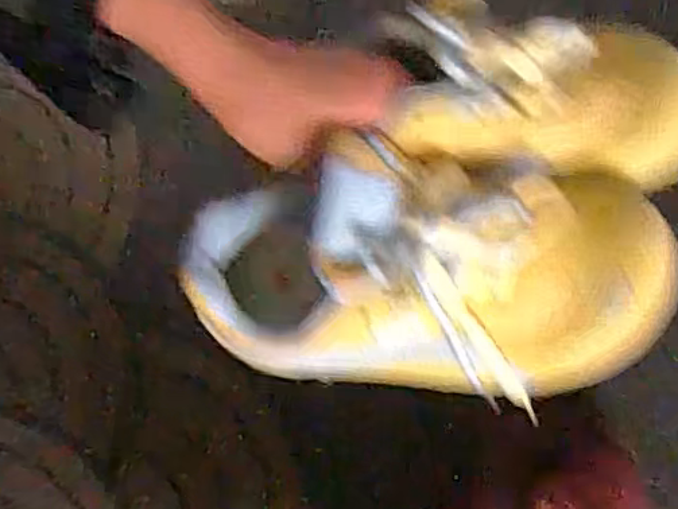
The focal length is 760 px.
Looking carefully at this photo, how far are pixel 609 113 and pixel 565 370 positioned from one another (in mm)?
128

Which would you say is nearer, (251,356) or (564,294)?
(564,294)

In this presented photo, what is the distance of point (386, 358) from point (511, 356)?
0.060m

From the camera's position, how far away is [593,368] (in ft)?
1.178

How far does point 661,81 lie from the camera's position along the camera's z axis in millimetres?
365

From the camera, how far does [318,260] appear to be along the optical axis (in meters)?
0.326

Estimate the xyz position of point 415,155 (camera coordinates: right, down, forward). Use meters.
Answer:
(0.036, -0.046, 0.352)

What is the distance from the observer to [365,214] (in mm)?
333

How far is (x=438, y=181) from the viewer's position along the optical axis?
34.5 centimetres

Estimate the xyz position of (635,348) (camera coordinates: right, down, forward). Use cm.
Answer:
(14.6, 4.6, 35.8)

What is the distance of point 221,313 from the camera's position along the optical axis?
364mm

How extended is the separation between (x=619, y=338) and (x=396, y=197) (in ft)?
0.419

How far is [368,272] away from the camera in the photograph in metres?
0.322

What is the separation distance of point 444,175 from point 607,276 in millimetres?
90

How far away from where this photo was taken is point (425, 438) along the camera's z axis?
539 mm

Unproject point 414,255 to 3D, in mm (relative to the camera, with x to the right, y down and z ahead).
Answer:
(33, 0, 331)

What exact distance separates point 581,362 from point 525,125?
0.117 m

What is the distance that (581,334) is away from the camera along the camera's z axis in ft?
1.142

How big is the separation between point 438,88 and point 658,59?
4.61 inches

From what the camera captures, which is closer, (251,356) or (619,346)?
(619,346)
